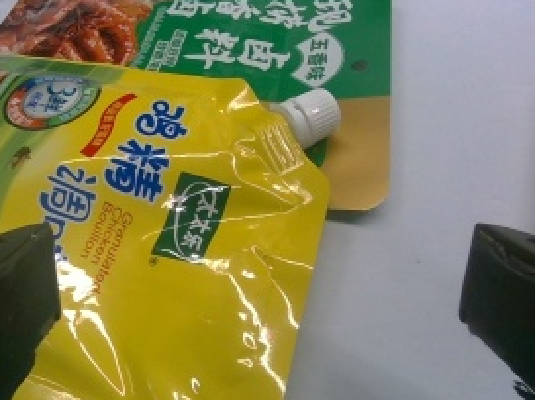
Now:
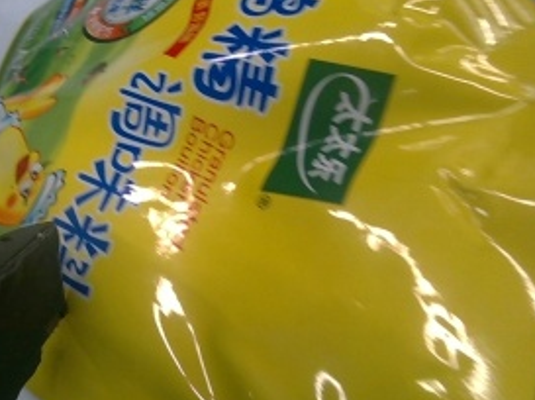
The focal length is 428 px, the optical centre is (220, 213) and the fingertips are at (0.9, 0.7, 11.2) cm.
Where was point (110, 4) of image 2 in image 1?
[29, 99]
